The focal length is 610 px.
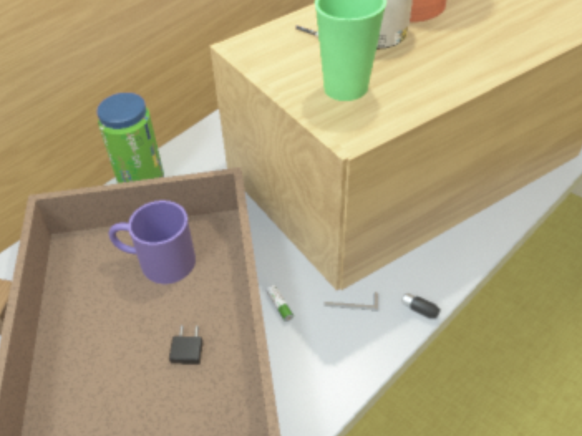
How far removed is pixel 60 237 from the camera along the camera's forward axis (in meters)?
0.862

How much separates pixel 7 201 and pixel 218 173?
0.414 meters

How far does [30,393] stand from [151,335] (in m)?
0.158

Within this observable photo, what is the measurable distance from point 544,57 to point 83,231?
637 mm

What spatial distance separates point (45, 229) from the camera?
2.759 ft

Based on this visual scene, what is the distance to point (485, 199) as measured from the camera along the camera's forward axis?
2.837 ft

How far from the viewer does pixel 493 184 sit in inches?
33.50

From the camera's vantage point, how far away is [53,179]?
105.2 centimetres

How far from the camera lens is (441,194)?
786 mm

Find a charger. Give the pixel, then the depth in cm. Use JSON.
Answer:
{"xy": [186, 348], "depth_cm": 71.7}

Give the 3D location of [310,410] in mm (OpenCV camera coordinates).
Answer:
(21, 213, 681)

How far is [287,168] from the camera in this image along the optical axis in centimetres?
75.2

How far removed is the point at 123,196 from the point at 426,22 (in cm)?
46.0

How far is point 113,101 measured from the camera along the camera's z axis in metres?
0.846

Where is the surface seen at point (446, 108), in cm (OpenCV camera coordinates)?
(16.5, -11.7, 68.1)
